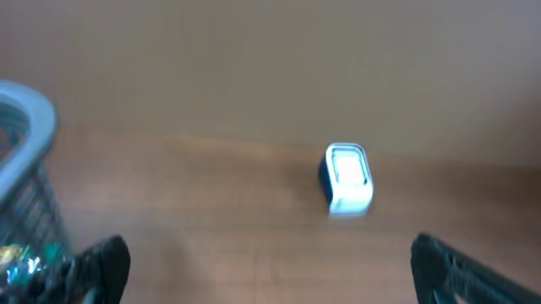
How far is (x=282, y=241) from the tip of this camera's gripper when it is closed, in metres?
0.428

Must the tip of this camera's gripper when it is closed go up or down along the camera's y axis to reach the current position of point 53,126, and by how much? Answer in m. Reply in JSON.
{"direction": "up", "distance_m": 0.057}

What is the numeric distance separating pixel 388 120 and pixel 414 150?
0.156 metres

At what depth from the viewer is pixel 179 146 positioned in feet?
2.045

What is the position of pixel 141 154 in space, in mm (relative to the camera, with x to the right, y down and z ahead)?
(-279, 2, 588)

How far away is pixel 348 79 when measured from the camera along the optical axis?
0.571 meters

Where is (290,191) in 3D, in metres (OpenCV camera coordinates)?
(0.041, 0.082, 0.589)

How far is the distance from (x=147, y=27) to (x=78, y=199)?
0.329 m

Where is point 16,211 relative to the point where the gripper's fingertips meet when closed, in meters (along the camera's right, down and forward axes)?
(-0.210, 0.015, 0.130)

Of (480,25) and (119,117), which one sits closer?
(480,25)

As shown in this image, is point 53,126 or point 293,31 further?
point 293,31

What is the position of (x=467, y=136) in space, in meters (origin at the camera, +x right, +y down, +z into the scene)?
(0.519, -0.044, 0.717)

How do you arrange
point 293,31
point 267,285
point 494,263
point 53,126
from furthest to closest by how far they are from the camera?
point 494,263
point 293,31
point 267,285
point 53,126

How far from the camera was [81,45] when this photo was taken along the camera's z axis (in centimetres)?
48.1

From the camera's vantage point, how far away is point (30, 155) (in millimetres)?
209

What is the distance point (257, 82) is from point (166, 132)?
0.248 metres

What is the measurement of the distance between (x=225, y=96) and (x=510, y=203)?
29.81 inches

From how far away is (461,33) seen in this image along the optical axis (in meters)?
0.514

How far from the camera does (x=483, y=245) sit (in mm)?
579

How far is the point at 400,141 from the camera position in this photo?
2.349 ft

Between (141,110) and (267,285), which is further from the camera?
(141,110)

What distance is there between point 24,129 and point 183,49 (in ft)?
1.014

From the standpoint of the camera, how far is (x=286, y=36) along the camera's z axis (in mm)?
496

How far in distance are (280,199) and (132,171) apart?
30.7cm

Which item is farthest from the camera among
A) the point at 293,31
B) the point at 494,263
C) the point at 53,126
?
the point at 494,263

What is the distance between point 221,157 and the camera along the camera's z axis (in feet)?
2.043

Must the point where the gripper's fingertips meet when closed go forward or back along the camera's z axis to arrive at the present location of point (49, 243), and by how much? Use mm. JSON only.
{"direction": "forward", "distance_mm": 203}
